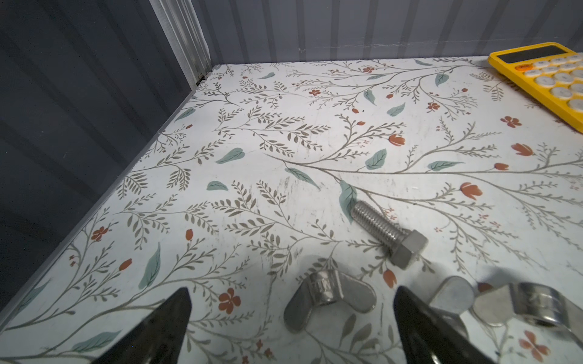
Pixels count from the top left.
- I want to know the distance between the gripper fingertips and the silver screw.
1. 8.3 centimetres
2. 4.5 centimetres
- 1.
- Is the silver winged nut left or right of the robot hand?
1. left
2. right
- 2.
- Determine if the end effector, advanced 0.8 centimetres along its pointing direction, would still be short of the silver winged nut.
1. Yes
2. No
- 1.
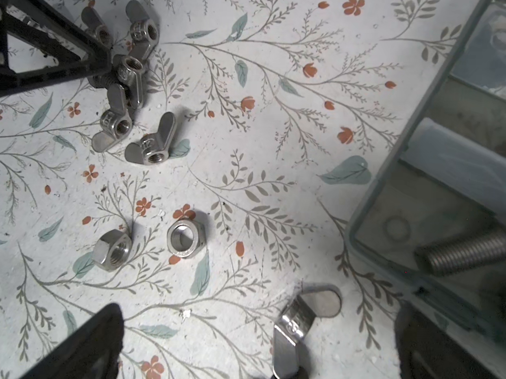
- I want to know the distance between the gripper fingertips and the containers at pixel column 474, row 161.
1. 8.0 centimetres
2. 27.2 centimetres
3. 12.0 centimetres
4. 18.1 centimetres
- 3.
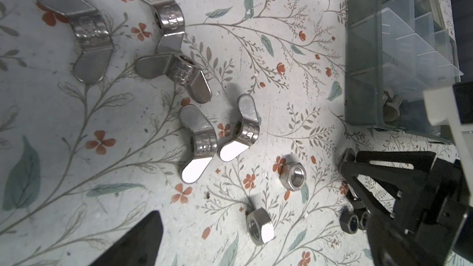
- I want to know the distance between the gripper fingertips and the organizer box at pixel column 363, row 73.
1. 37.4 centimetres
2. 22.2 centimetres
- 2.
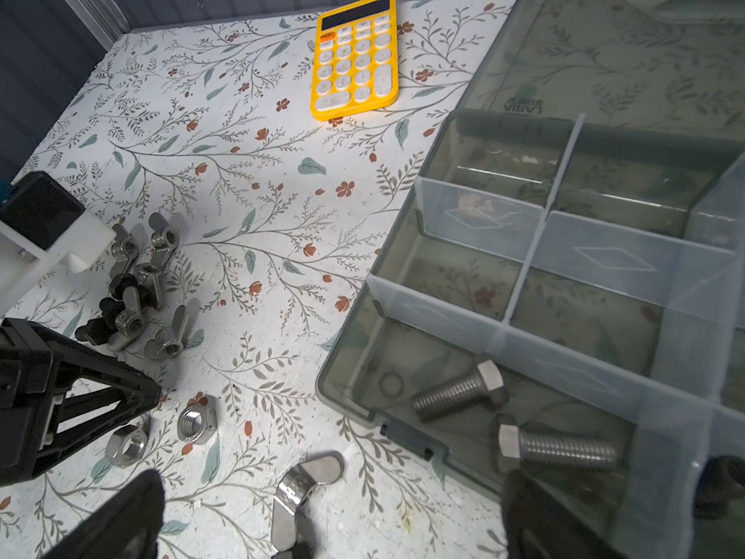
- I want to know the distance between the gripper fingertips and the calculator at pixel column 356, row 58.
1. 79.3 centimetres
2. 53.5 centimetres
3. 24.3 centimetres
4. 36.0 centimetres
- 4.
